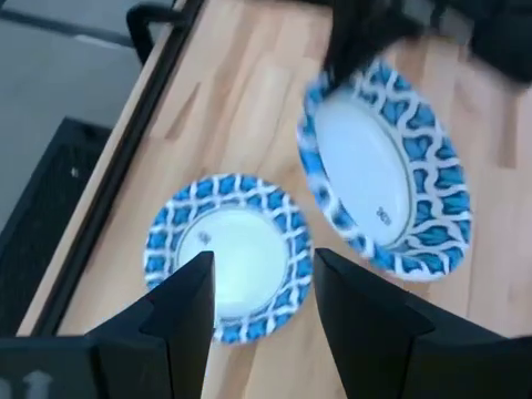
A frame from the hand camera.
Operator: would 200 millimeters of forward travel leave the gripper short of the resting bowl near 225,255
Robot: Yes
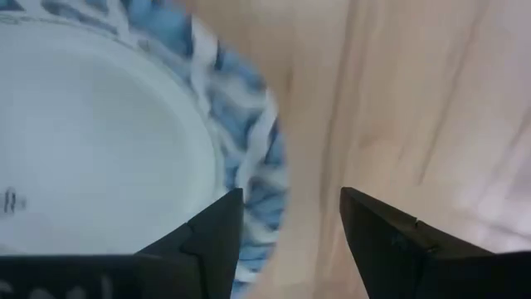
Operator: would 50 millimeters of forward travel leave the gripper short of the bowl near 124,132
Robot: No
